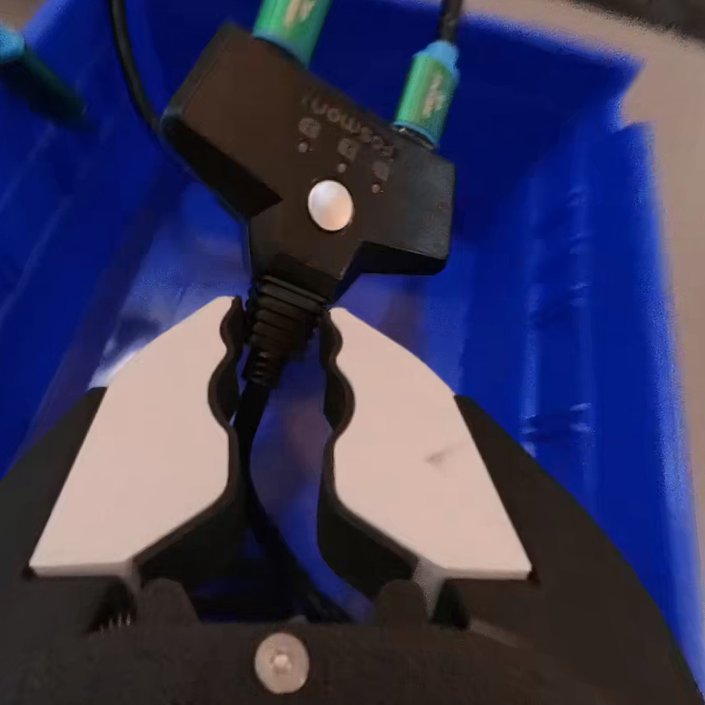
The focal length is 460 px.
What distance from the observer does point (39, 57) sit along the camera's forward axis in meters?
0.135

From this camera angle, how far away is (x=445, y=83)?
15.0cm

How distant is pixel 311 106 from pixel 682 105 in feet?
1.190

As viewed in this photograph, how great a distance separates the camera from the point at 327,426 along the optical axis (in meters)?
0.215

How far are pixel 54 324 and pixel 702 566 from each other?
30.9cm

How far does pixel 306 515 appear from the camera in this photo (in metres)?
0.199

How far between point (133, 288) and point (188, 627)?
0.630 ft

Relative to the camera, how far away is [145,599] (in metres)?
0.056

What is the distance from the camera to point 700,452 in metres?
0.265

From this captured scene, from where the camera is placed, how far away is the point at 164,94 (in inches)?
8.61

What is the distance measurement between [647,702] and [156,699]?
0.053m

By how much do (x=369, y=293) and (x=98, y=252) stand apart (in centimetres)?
13.5

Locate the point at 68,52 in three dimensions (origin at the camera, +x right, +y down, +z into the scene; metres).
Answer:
(-0.101, -0.107, 0.147)

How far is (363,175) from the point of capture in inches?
5.43

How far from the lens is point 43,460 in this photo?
0.072m

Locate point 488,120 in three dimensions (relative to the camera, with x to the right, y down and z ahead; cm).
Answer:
(6.0, -10.8, 22.3)

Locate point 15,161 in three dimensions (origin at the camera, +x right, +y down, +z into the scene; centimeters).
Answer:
(-11.1, -6.3, 13.4)
